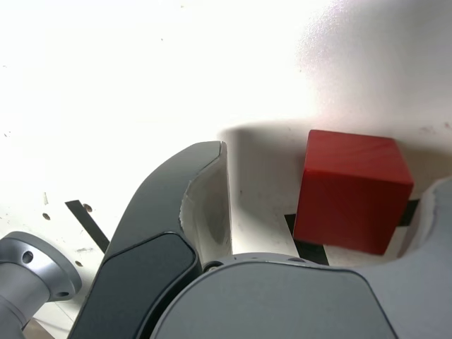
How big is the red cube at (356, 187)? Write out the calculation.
Physical size: about 5.4 cm
Endpoints: (347, 248), (364, 135)
Size in pixels = sqrt((364 - 347)^2 + (248 - 135)^2) = 114 px
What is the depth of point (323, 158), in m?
0.117
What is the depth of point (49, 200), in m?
0.254
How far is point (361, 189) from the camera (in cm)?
10.8
